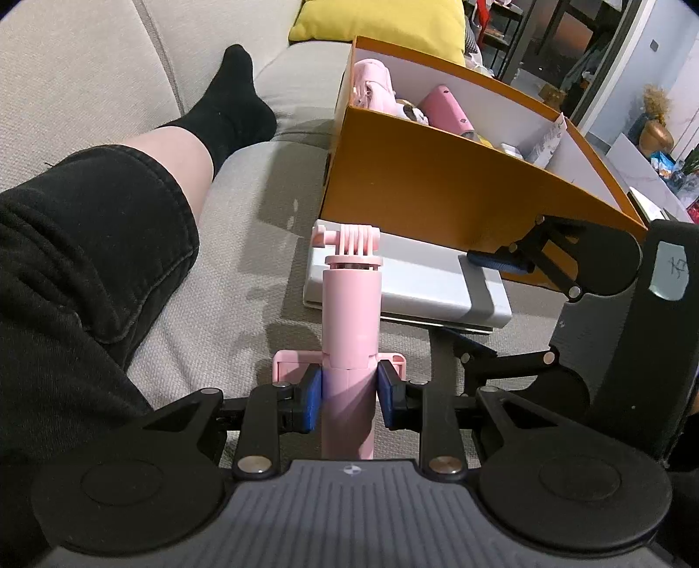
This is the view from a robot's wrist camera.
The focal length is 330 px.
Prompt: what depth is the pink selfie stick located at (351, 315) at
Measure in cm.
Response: 14.3

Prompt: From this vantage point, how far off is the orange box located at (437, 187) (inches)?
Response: 7.8

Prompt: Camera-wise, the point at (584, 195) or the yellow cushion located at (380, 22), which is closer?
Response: point at (584, 195)

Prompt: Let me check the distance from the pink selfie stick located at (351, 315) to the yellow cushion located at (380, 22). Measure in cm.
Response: 79.1

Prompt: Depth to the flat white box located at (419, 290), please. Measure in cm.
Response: 21.7

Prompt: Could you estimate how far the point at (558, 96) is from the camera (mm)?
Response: 2271

